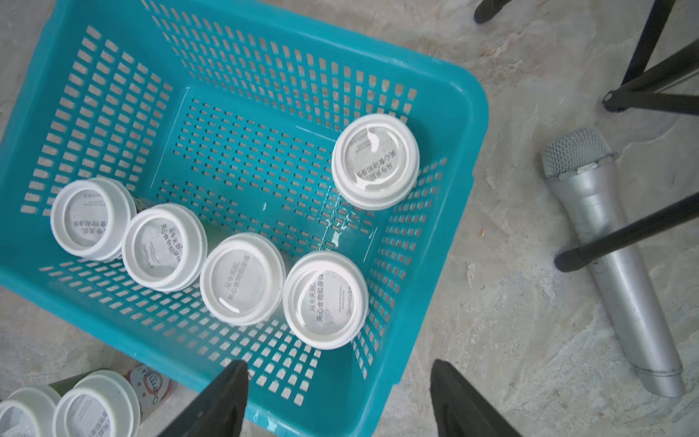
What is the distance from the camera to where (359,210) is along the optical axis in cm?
27.6

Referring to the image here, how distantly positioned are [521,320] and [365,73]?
0.269 meters

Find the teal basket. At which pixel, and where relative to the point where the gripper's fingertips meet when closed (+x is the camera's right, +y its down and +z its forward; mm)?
(465, 159), offset (85, -95, 70)

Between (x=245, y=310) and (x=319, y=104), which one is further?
(x=319, y=104)

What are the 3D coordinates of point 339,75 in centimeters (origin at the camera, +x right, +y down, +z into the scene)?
(0.0, -11.6, 19.7)

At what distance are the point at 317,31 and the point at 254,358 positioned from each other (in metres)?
0.245

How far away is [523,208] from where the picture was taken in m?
0.258

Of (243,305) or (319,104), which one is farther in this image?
(319,104)

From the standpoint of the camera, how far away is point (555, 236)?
253 millimetres

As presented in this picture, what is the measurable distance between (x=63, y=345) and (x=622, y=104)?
26.25 inches

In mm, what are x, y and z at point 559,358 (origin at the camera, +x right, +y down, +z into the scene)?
(224, 121, 247)

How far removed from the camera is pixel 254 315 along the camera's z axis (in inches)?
7.85

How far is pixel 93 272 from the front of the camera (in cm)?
23.4

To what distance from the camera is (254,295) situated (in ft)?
0.679

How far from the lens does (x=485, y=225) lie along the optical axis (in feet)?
0.857

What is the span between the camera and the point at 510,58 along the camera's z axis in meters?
0.267

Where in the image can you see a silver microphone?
(632, 299)

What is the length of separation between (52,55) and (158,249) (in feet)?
0.565
